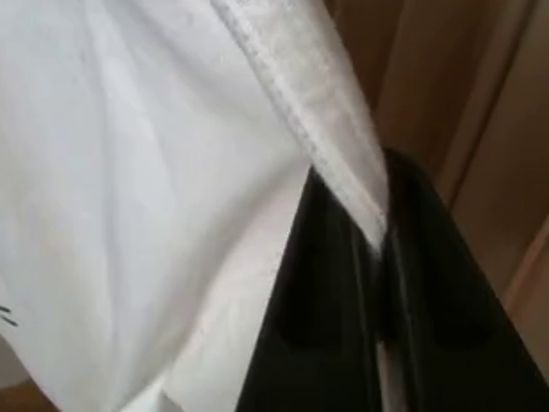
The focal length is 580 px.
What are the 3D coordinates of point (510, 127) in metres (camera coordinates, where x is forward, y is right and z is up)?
(0.878, 0.375, 0.124)

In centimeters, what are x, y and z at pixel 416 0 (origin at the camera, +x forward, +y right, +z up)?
(93.1, 23.8, 34.0)

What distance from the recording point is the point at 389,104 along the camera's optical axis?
1.121 meters

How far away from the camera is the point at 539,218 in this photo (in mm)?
999

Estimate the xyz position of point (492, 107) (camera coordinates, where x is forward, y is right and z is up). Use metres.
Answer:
(0.873, 0.344, 0.153)

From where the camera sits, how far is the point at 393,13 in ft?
3.308

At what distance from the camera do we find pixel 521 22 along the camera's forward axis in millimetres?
753

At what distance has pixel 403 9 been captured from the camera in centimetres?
96.6

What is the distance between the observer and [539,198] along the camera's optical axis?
3.166ft

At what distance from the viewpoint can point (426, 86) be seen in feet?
3.400

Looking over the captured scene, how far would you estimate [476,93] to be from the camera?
34.71 inches

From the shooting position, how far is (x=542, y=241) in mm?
959
